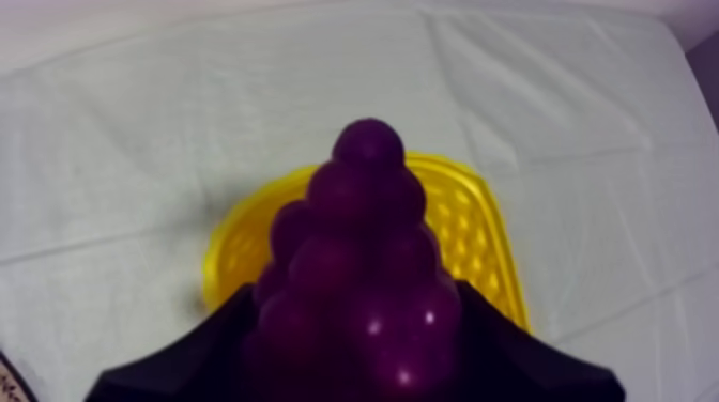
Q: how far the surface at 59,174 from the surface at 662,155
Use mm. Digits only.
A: 654
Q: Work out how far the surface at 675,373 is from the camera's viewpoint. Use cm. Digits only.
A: 36
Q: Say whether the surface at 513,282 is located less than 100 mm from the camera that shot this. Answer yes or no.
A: No
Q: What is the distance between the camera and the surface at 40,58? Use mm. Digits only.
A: 306
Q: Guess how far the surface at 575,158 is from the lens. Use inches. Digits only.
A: 15
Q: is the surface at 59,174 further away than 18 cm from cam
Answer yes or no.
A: Yes
